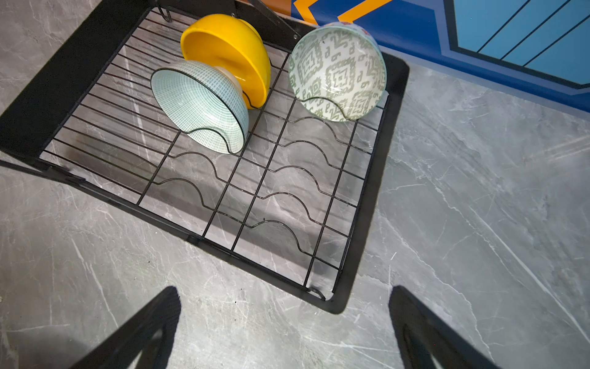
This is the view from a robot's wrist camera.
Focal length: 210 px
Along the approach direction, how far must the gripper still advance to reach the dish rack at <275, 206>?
16.9 centimeters.
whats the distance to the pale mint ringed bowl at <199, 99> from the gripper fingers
25.5 centimeters.
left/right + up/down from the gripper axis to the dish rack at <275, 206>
1.4 centimeters to the left, 6.8 centimeters down.
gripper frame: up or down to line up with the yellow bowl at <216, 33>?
Up.
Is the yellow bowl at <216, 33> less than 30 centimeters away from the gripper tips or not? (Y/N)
Y.
